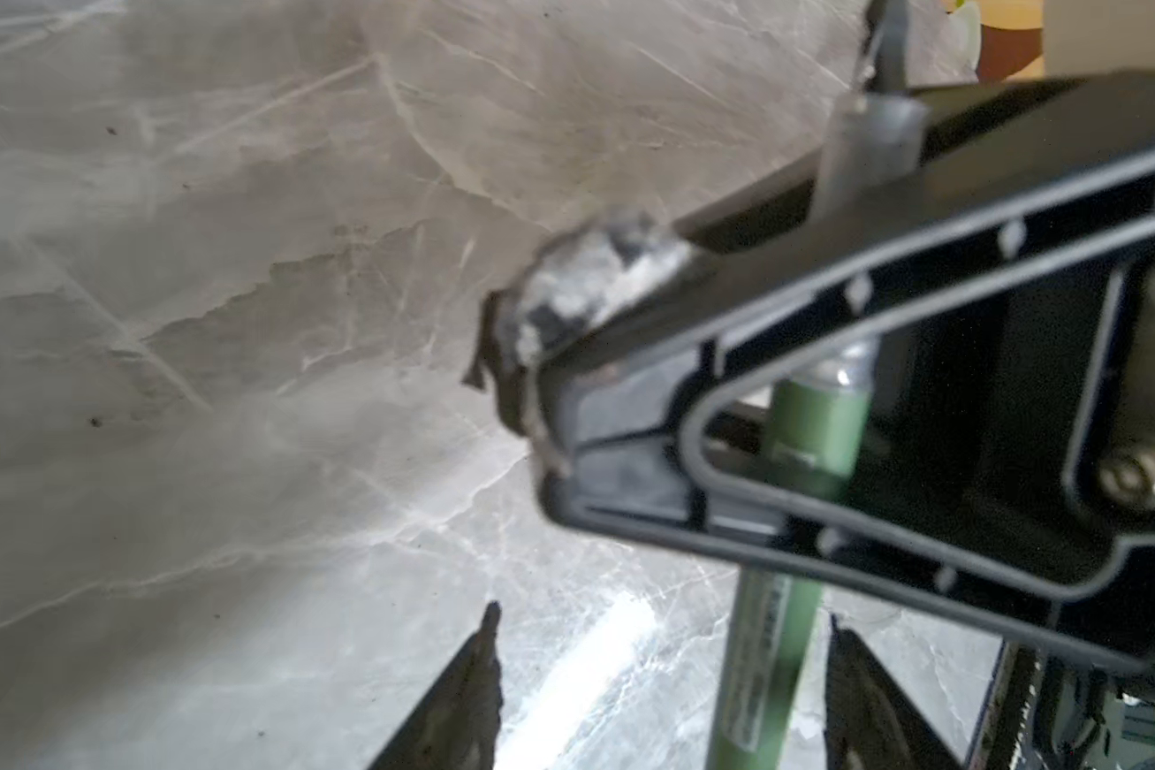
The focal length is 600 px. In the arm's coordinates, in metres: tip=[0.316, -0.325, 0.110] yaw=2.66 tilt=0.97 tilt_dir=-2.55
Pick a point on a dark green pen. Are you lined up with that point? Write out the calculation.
Dark green pen: pixel (755, 681)
Spot straight below the gripper: (657, 676)
Error right in the image ≈ -0.001 m
Error up in the image ≈ 0.003 m
Image right, in the arm's axes = (cos(yaw), sin(yaw)) = (cos(2.66), sin(2.66)) = (-0.886, 0.463)
Image up, in the arm's axes = (-sin(yaw), cos(yaw)) = (-0.463, -0.886)
Move = error right × image right + error up × image up = -0.001 × (-0.886, 0.463) + 0.003 × (-0.463, -0.886) = (-0.001, -0.003) m
New position = tip + move = (0.316, -0.325) + (-0.001, -0.003) = (0.315, -0.328) m
Length of the move = √((-0.001)² + (-0.003)²) = 0.003 m
Lined up (within 0.02 m)? 0.003 < 0.02, so yes
